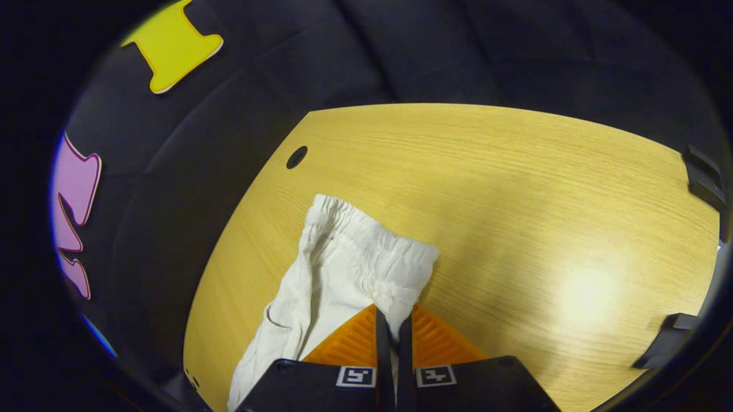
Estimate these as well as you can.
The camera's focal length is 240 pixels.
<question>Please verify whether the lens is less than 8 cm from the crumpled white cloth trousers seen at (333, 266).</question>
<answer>No.</answer>
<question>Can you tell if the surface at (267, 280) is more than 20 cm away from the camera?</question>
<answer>Yes.</answer>
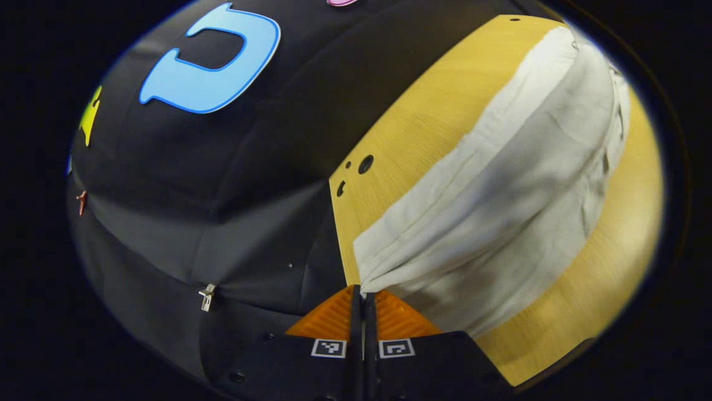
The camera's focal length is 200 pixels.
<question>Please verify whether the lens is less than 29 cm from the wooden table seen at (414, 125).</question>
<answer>No.</answer>
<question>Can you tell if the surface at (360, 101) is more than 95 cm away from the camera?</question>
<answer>No.</answer>
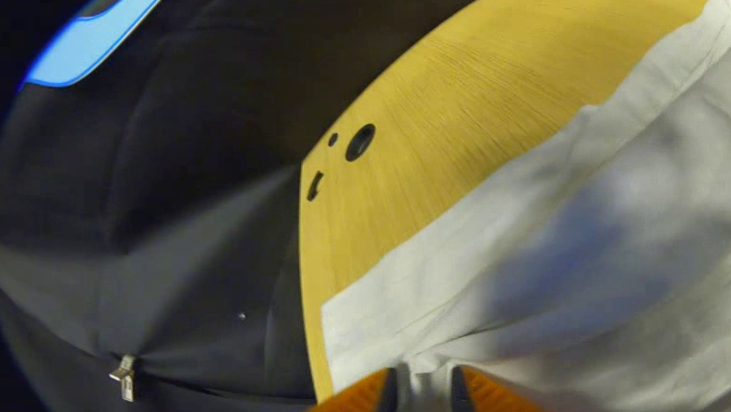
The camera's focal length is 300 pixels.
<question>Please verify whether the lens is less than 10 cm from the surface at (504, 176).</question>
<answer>No.</answer>
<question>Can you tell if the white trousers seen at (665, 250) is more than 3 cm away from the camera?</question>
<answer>Yes.</answer>
